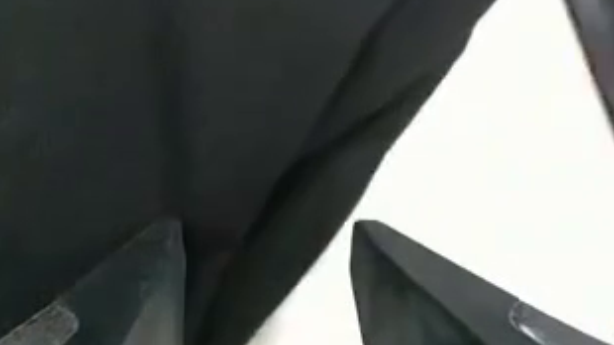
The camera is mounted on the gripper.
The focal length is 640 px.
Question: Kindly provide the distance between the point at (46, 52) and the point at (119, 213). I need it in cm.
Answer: 3.4 centimetres.

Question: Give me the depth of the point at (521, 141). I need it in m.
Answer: 0.140 metres.

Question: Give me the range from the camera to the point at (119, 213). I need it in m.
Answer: 0.115 metres.

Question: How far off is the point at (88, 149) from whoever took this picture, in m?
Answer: 0.115 metres.

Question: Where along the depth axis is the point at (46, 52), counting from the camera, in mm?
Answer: 116 millimetres.

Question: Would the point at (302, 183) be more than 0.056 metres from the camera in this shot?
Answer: Yes.

